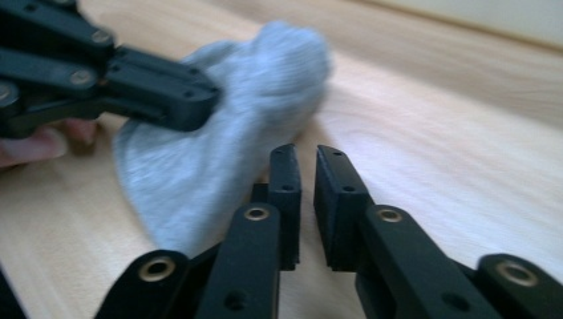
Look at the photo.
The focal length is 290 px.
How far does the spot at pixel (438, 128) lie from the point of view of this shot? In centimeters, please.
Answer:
12.2 centimeters.
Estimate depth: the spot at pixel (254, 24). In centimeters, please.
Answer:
18.3 centimeters.
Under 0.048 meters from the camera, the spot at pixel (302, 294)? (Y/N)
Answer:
N.
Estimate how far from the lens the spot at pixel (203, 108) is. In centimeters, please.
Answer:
10.3 centimeters.
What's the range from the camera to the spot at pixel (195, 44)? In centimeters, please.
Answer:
18.4 centimeters.
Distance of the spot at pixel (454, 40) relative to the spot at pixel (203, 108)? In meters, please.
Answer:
0.129 meters.
